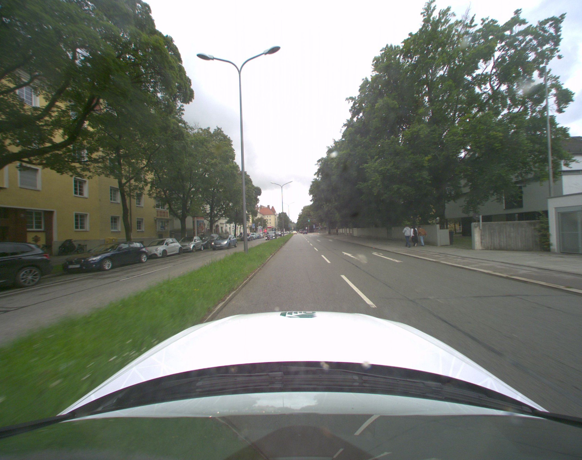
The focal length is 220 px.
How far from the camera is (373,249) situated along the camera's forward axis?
17069 mm

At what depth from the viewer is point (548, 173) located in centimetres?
1528

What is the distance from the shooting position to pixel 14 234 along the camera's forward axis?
49.4 feet

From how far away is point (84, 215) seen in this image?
66.4ft

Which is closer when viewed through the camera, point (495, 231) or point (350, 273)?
point (350, 273)

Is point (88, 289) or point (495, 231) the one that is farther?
point (495, 231)

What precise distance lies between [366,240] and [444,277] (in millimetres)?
19946

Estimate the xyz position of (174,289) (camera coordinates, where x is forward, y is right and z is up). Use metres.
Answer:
(4.58, -2.54, -1.26)

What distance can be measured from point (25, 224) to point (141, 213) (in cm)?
1180

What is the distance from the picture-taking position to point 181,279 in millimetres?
4993

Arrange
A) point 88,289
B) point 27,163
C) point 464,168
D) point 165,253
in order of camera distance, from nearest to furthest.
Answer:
point 88,289 < point 27,163 < point 464,168 < point 165,253

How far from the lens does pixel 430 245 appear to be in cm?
1647

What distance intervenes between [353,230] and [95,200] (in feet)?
120

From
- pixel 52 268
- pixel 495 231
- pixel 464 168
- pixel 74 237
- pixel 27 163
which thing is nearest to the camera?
pixel 52 268

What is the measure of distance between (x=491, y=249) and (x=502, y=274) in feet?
23.9

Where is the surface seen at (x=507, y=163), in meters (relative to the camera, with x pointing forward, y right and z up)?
(15.01, 14.62, 4.46)

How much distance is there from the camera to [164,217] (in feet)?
105

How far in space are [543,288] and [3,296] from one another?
50.3ft

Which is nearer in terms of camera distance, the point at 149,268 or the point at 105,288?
the point at 105,288

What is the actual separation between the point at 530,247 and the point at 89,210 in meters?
34.0

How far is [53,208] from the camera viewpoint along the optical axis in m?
17.5

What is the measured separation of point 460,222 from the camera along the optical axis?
3668cm

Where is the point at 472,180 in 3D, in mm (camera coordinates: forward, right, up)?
(15995, 13066, 3523)
